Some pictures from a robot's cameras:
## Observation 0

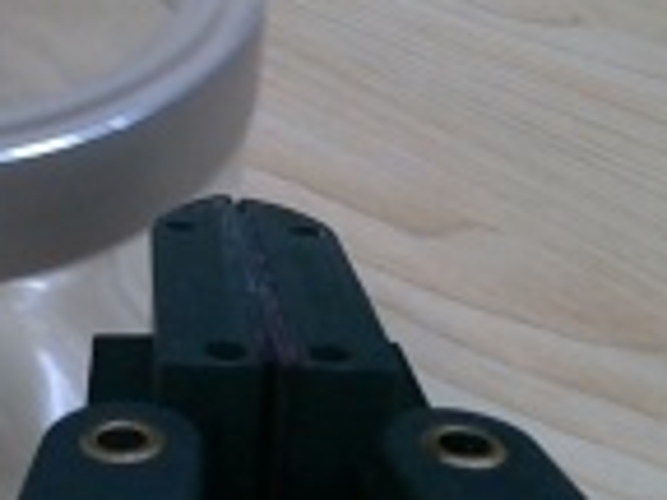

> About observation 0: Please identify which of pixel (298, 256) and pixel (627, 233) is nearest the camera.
Pixel (298, 256) is closer to the camera.
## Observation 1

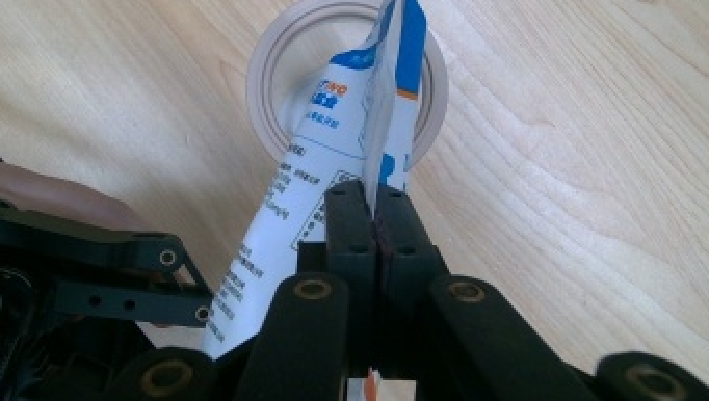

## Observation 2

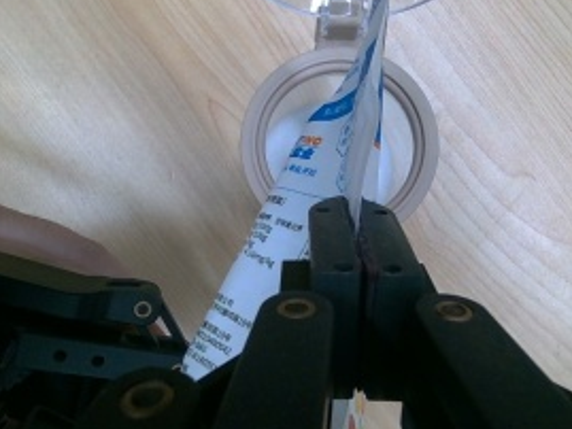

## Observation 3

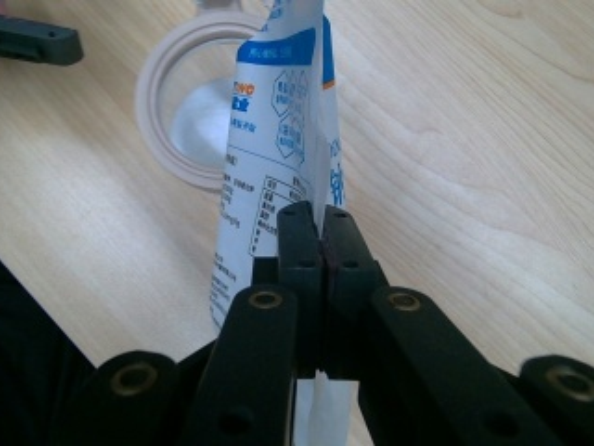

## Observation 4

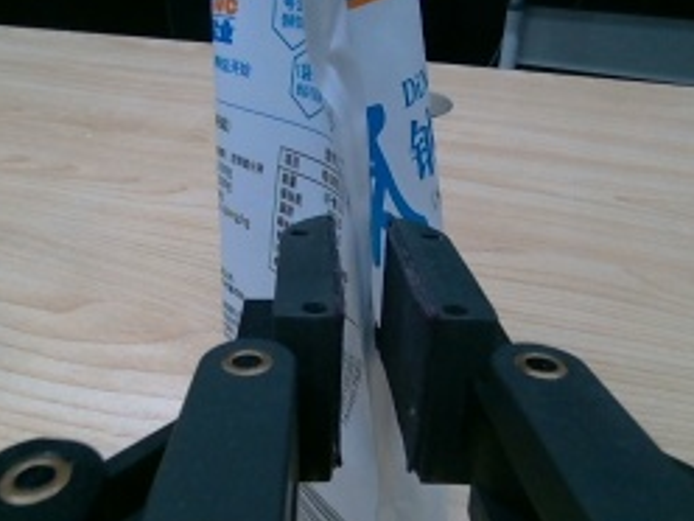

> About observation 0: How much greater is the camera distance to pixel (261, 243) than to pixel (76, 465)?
Something like 3.4 cm.
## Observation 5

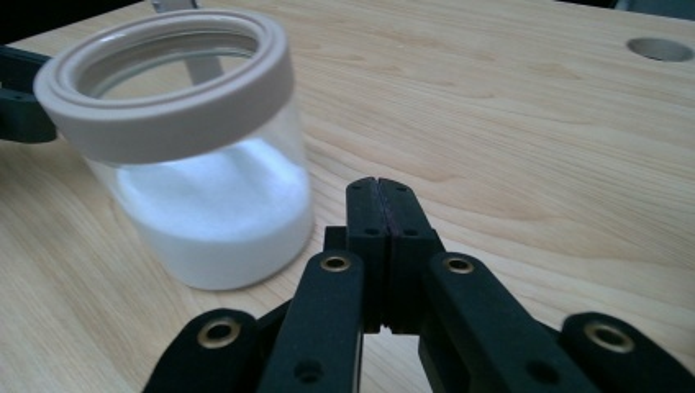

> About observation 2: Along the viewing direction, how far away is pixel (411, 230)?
That's 27.4 cm.
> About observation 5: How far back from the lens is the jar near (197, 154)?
10.4 cm from the camera.
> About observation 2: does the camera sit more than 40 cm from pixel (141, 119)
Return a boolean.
False
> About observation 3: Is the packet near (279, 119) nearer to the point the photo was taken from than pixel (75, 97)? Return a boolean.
True
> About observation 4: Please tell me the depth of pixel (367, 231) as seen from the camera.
Its depth is about 10.3 cm.
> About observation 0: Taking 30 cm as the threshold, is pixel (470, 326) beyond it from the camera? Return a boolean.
False
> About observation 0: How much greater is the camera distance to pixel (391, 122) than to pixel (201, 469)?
Estimated 18.3 cm.
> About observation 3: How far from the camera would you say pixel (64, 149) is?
26.3 cm from the camera.
